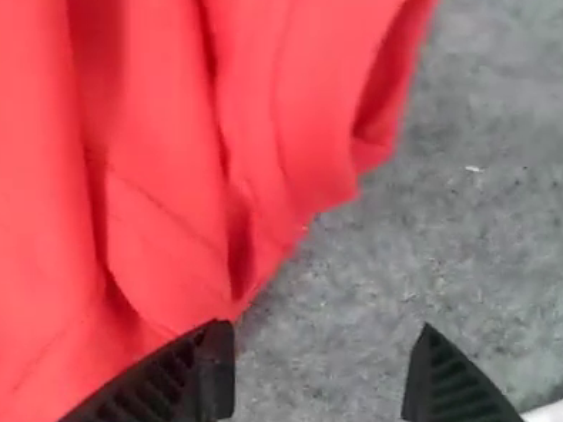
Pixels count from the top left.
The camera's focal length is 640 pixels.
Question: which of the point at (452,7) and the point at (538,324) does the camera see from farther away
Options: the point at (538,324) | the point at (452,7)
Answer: the point at (538,324)

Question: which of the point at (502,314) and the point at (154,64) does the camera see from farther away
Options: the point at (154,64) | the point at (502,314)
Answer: the point at (502,314)

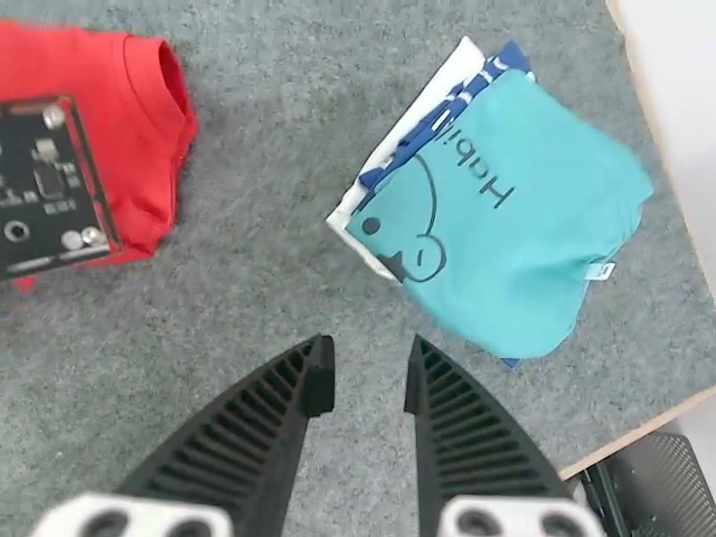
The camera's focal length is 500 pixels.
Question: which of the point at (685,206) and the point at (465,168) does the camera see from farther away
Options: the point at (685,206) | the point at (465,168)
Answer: the point at (685,206)

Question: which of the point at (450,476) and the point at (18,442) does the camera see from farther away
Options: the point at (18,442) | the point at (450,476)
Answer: the point at (18,442)

